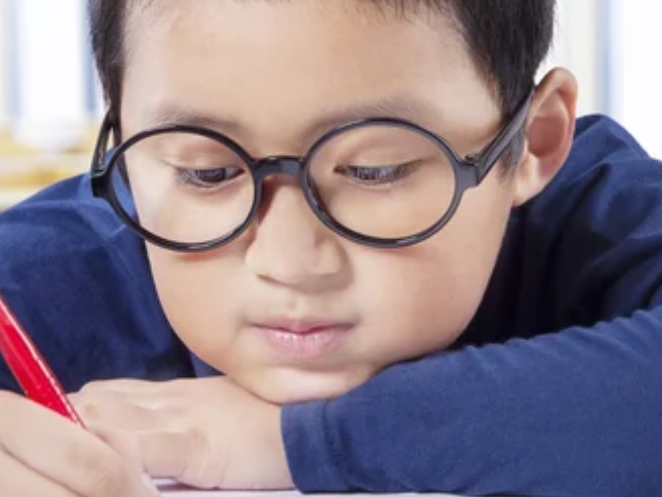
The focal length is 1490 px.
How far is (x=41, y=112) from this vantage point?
1280cm

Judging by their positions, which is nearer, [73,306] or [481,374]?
[481,374]

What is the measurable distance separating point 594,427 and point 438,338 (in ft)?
0.45

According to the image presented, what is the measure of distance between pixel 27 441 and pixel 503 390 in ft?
1.08

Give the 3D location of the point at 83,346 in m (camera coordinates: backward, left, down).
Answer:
(-1.19, 0.20, 0.08)

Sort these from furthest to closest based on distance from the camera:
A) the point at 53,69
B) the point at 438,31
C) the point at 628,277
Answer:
the point at 53,69 → the point at 628,277 → the point at 438,31

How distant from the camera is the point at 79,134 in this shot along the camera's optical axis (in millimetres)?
8908

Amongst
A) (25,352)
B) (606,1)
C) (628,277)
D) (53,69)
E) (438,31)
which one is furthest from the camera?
(53,69)

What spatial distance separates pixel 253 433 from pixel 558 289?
15.0 inches

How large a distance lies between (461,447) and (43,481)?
29cm

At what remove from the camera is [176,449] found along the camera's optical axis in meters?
0.91

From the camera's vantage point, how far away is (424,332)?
3.15 feet

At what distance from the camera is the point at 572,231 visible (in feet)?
3.98

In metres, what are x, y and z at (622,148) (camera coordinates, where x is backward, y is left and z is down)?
(-1.35, -0.26, -0.09)

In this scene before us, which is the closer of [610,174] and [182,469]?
[182,469]

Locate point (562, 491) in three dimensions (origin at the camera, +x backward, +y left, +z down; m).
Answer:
(-0.87, -0.13, 0.14)

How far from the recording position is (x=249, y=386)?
3.19 feet

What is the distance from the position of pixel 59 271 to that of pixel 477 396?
1.37 feet

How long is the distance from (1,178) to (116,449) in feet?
12.1

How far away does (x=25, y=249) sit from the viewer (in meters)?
1.18

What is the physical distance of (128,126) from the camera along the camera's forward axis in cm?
100

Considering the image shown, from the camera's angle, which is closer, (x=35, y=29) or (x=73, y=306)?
(x=73, y=306)

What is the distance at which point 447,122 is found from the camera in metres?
0.95
